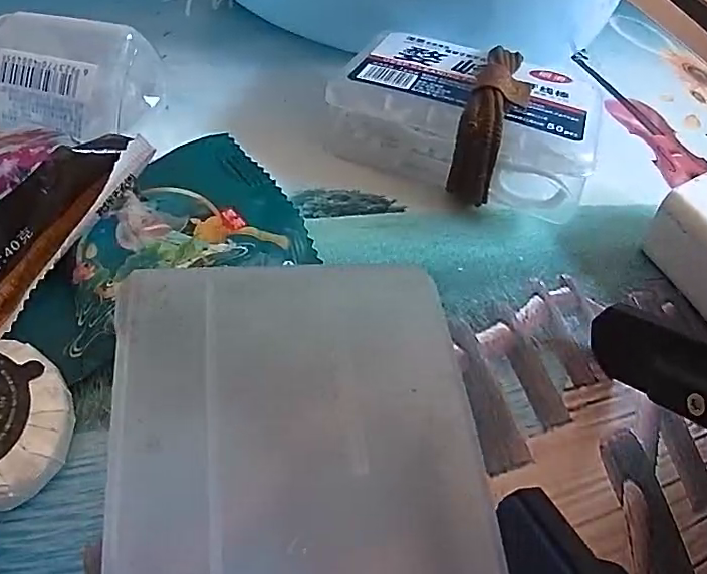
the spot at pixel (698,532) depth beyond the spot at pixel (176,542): 44 mm.
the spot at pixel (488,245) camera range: 173 mm.
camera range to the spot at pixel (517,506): 99 mm.
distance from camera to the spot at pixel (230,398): 96 mm.
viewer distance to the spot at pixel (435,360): 107 mm.
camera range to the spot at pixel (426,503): 90 mm.
